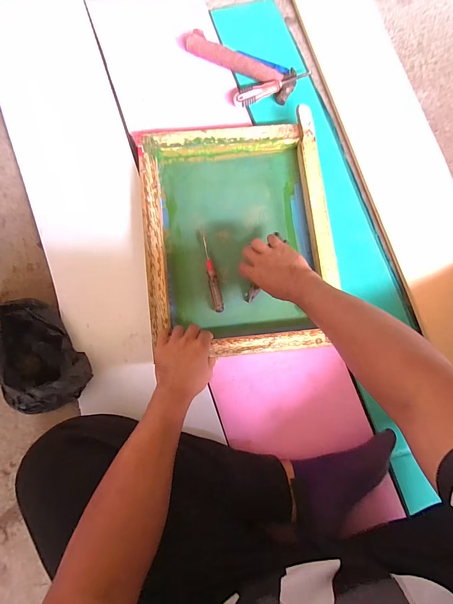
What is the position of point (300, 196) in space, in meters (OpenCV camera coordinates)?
(0.158, -0.225, 0.655)

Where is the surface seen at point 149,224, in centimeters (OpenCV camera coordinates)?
(-15.1, -15.4, 60.3)

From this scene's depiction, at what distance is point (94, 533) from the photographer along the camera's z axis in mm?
330

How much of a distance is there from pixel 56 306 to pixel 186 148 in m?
0.42

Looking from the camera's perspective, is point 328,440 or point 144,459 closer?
point 144,459

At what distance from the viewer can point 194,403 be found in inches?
22.98

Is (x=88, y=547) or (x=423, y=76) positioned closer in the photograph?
(x=88, y=547)

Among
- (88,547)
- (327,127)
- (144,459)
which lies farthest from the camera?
(327,127)

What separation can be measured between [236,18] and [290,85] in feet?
0.75

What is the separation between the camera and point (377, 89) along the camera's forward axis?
2.372 ft

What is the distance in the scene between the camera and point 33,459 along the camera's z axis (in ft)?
1.41

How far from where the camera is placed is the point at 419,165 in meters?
0.71

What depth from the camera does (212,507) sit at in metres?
0.50

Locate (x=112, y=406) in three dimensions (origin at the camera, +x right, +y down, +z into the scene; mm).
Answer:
(-215, 197, 577)

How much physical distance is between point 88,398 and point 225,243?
404 mm

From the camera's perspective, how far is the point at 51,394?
50.0cm

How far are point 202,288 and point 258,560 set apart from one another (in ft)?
1.50

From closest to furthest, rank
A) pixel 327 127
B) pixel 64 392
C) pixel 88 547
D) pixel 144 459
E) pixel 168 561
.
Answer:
pixel 88 547 → pixel 144 459 → pixel 168 561 → pixel 64 392 → pixel 327 127

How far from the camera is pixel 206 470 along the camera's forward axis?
1.700 feet

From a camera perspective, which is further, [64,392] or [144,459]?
[64,392]

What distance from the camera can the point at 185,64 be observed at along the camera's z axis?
69.6cm

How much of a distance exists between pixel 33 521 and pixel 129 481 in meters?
0.16

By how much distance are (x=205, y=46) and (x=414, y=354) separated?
0.76m
